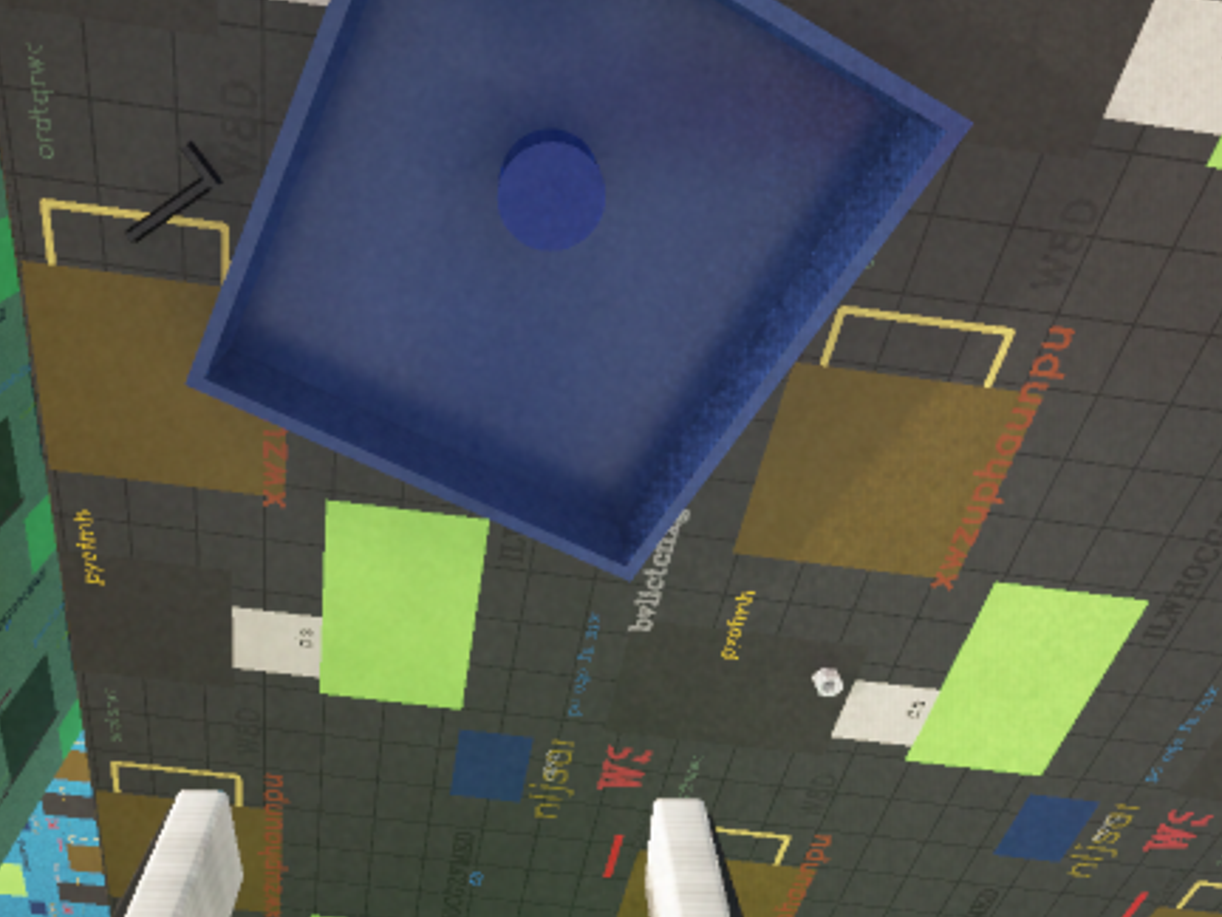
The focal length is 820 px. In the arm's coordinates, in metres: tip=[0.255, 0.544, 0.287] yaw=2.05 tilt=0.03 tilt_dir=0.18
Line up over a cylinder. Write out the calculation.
Cylinder: pixel (550, 191)
Going straight down, the gripper lands at: (496, 292)
Gap right in the image ≈ 0.020 m
Gap up in the image ≈ 0.049 m
Image right, in the arm's axes = (cos(yaw), sin(yaw)) = (cos(2.05), sin(2.05)) = (-0.461, 0.887)
Image up, in the arm's axes = (-sin(yaw), cos(yaw)) = (-0.887, -0.461)
Move = gap right · image right + gap up · image up = 0.020 · (-0.461, 0.887) + 0.049 · (-0.887, -0.461) = (-0.053, -0.005) m
Goal = tip + move = (0.255, 0.544) + (-0.053, -0.005) = (0.202, 0.539) m
Distance to move = √((-0.053)² + (-0.005)²) = 0.053 m
Lined up already (within 0.02 m)? 0.053 ≥ 0.02, so no
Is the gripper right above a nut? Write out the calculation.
Nut: pixel (827, 683)
Going straight down, the gripper lands at: (496, 292)
Gap right in the image ≈ 0.178 m
Gap up in the image ≈ -0.217 m
Image right, in the arm's axes = (cos(yaw), sin(yaw)) = (cos(2.05), sin(2.05)) = (-0.461, 0.887)
Image up, in the arm's axes = (-sin(yaw), cos(yaw)) = (-0.887, -0.461)
Move = gap right · image right + gap up · image up = 0.178 · (-0.461, 0.887) + (-0.217) · (-0.887, -0.461) = (0.110, 0.258) m
Goal = tip + move = (0.255, 0.544) + (0.110, 0.258) = (0.365, 0.802) m
Distance to move = √(0.110² + 0.258²) = 0.280 m
Lined up (within 0.02 m)? 0.280 ≥ 0.02, so no
